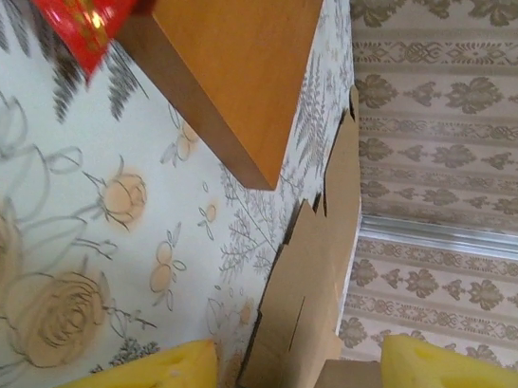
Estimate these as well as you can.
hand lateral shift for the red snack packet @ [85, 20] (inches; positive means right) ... -1.9
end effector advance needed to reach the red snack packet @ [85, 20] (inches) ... 0.9
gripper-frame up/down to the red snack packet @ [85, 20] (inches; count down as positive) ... -3.0
